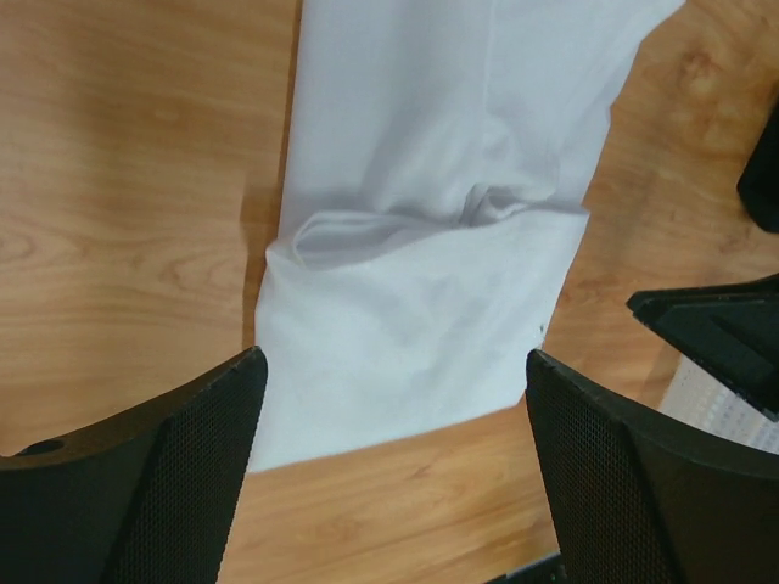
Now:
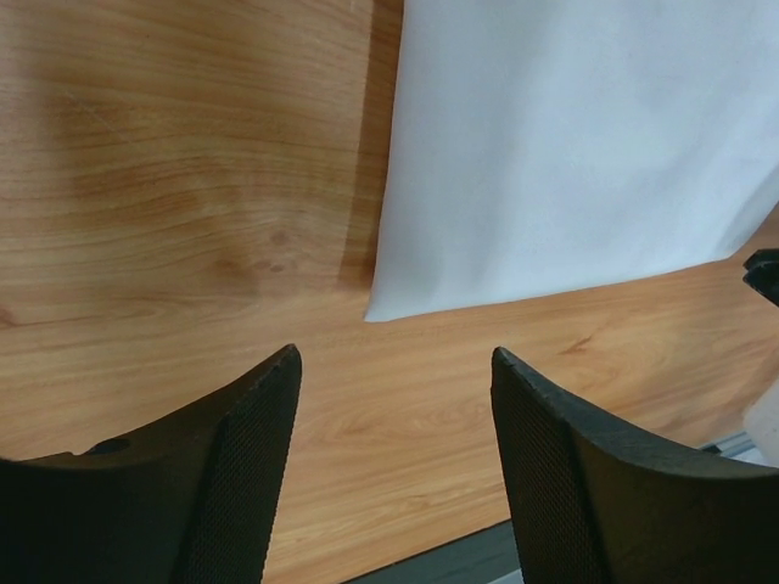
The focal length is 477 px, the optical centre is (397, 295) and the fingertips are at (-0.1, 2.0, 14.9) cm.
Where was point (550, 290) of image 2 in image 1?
[371, 444]
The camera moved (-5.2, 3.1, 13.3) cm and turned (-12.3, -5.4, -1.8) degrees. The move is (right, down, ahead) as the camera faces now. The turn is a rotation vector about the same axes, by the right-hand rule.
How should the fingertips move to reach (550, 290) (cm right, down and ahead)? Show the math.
Match in image 1: (371, 444)
Lens distortion: small
Corrected for the turn = (371, 444) rotated by (12.3, 5.4, 1.8) degrees = (413, 337)
Disparity in x = 413 - 550 = -137 px
Pixels from centre = 413 - 397 = 16 px
Depth = (focal length * move right - pixels from centre * move ahead) / disparity = (477 * (-5.2) - 16 * 13.3) / (-137) = (-2480.4 - 212.8) / (-137) = -2693.2 / (-137) = 19.7 cm
Right of the camera = (x - centre x) * depth / focal length = (550 - 397) * 19.7 / 477 = 6.3 cm
Down from the camera = (y - centre y) * depth / focal length = (290 - 295) * 19.7 / 477 = -0.2 cm
Offset = (right, down, depth) - fingertips = (6.3, -0.2, 19.7) - (-0.1, 2.0, 14.9) = (6.4, -2.2, 4.8) cm
Is that point where the fingertips would close? no
